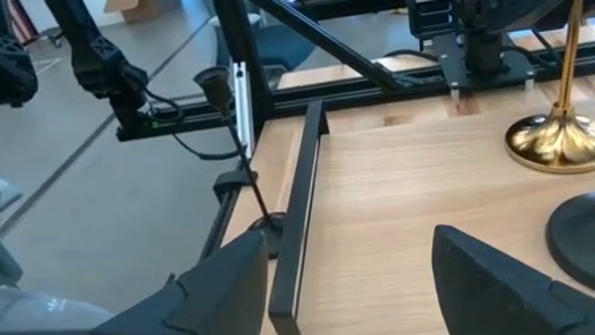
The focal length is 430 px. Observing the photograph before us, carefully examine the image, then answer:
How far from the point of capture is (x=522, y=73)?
0.609 meters

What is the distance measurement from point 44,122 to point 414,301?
11.853ft

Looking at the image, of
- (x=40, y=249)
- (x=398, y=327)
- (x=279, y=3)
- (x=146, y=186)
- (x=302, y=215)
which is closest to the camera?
(x=398, y=327)

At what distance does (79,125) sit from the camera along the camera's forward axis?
3030 mm

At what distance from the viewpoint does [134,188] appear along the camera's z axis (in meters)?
2.191

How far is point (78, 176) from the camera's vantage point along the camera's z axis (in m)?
2.430

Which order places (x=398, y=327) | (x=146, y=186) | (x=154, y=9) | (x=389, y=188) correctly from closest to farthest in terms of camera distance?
(x=398, y=327), (x=389, y=188), (x=146, y=186), (x=154, y=9)

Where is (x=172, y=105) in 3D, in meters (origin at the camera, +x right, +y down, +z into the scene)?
(-0.227, -0.113, 0.791)

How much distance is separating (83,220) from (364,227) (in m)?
2.103

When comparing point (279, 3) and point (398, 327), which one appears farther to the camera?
point (279, 3)

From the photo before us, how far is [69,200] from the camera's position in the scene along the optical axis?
7.357 ft

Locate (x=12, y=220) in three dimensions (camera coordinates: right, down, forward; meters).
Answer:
(-1.454, 0.271, 2.220)

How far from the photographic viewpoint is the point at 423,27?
312 mm

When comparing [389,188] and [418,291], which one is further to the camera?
[389,188]

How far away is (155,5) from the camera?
196.65 inches

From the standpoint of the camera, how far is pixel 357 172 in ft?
1.015

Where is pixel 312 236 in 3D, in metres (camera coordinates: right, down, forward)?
(0.010, 0.043, 0.267)

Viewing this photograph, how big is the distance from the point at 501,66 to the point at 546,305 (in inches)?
25.78

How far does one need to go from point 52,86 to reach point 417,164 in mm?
4341

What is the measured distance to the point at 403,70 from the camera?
71.0cm

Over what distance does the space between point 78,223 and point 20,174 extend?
0.890 m

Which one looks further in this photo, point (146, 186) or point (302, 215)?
point (146, 186)

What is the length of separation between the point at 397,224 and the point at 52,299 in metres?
0.831
